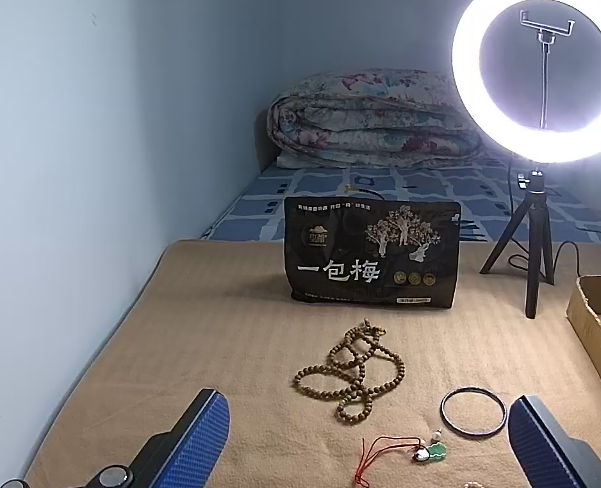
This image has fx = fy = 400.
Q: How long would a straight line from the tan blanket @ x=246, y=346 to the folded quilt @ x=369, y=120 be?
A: Roughly 937 mm.
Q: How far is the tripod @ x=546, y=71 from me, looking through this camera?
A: Roughly 399 mm.
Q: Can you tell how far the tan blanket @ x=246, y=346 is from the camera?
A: Roughly 475 mm.
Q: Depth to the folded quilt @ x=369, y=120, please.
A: Roughly 1203 mm.
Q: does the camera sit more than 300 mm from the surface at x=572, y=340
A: Yes.
